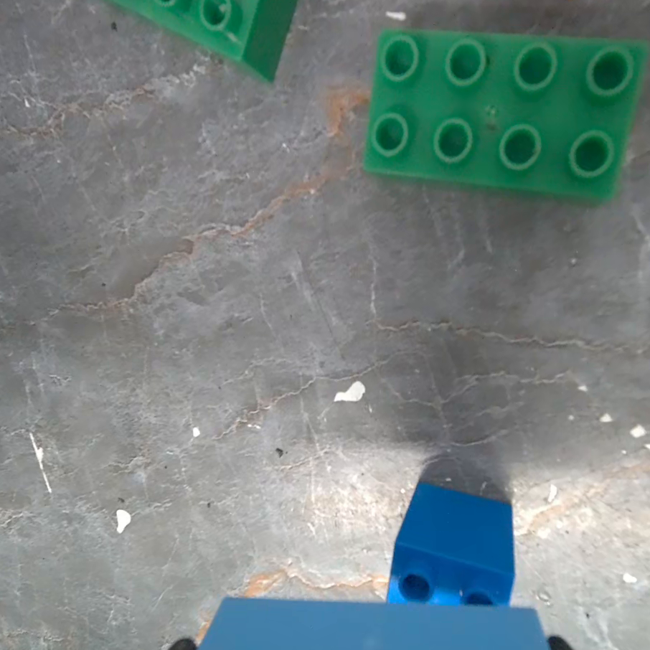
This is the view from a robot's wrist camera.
At full length, the green brick near (530, 98) measures close to six centimetres.
In this image, the depth of the green brick near (530, 98) is roughly eleven centimetres.
